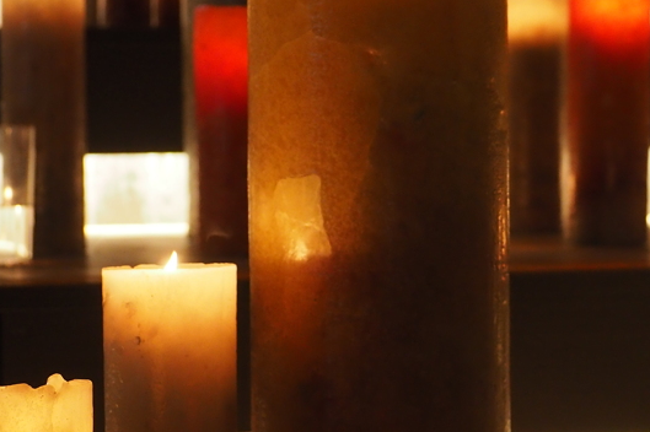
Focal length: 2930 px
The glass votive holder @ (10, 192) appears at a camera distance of 8.0 feet.
